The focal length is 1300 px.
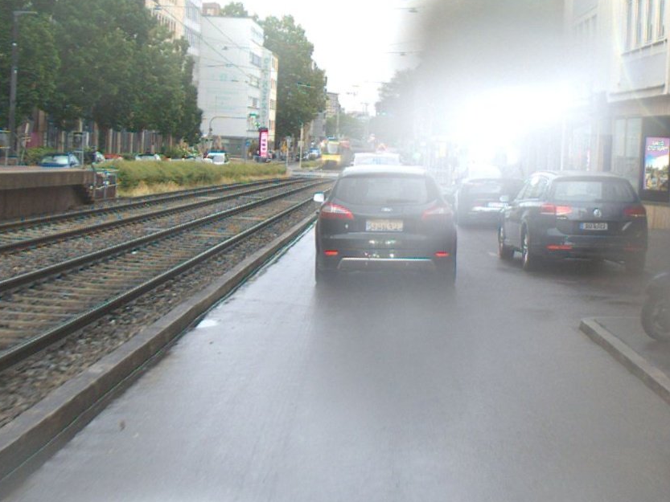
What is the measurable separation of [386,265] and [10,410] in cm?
812

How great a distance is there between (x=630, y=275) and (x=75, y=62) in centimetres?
5584

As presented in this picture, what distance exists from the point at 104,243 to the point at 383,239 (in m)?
8.29

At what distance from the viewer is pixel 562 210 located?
18727 mm

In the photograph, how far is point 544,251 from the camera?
19.3 metres

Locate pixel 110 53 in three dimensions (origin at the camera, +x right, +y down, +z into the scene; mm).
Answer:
(-11645, -9781, 67182)

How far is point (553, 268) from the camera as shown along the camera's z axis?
1897 centimetres

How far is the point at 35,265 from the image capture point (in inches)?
714

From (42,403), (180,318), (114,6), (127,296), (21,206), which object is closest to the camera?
(42,403)

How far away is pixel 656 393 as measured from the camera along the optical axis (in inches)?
344

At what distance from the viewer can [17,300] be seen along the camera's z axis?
47.0ft

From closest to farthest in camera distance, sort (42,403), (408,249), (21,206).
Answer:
(42,403) → (408,249) → (21,206)

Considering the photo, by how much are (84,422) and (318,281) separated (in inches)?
343

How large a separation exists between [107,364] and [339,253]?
687cm

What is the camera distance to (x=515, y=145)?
207 feet

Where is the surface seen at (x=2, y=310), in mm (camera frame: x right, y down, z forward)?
(-3390, 576, 13394)

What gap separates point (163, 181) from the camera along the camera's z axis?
49.8 meters

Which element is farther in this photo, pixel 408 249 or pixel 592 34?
pixel 592 34

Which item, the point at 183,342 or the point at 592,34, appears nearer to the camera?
the point at 183,342

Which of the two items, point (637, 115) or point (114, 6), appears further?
point (114, 6)

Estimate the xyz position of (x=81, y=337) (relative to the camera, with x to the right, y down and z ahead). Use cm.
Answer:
(-223, 73, 1157)

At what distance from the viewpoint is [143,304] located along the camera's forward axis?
46.9ft

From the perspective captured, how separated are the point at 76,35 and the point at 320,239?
5355 cm
